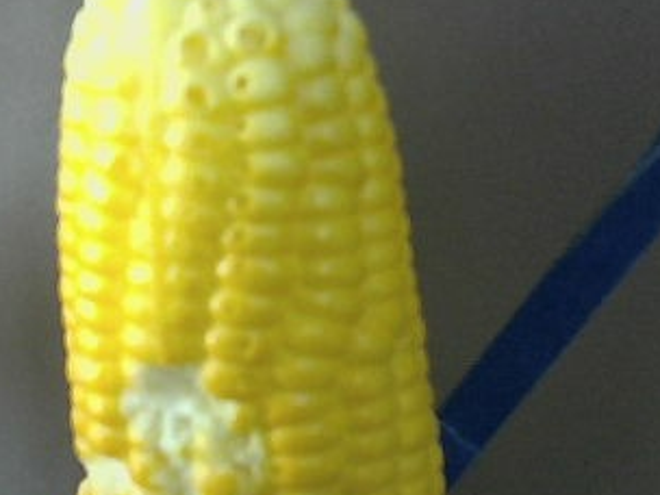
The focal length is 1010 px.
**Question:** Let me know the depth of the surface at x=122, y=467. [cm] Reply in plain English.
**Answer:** The surface at x=122, y=467 is at a depth of 11.8 centimeters.

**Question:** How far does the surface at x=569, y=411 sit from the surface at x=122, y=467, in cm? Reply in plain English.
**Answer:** Measured point to point, the surface at x=122, y=467 and the surface at x=569, y=411 are 8.0 centimeters apart.

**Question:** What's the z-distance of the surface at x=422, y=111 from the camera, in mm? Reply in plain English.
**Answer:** The surface at x=422, y=111 sits 152 millimeters from the camera.

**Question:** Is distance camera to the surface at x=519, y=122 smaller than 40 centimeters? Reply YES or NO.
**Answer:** YES.

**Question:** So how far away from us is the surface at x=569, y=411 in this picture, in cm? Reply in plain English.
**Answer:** The distance from the camera to the surface at x=569, y=411 is 16.8 centimeters.

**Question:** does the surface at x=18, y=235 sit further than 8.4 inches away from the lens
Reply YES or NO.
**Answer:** NO.

